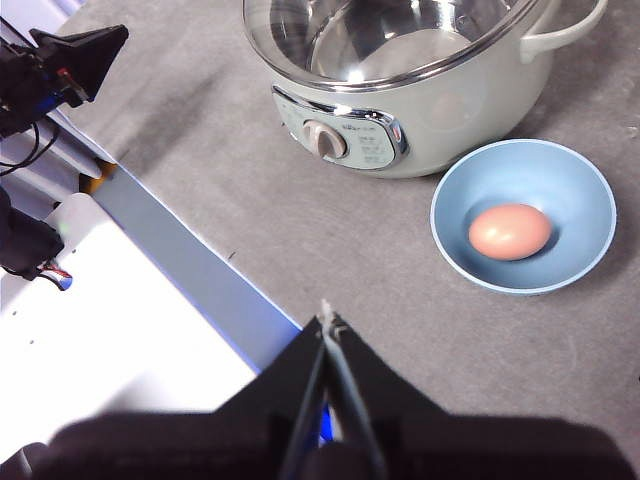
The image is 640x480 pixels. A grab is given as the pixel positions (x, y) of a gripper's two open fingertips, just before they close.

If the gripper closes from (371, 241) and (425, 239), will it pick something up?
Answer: No

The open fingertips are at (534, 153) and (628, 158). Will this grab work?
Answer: No

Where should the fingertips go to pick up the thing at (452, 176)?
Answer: [[524, 230], [623, 241]]

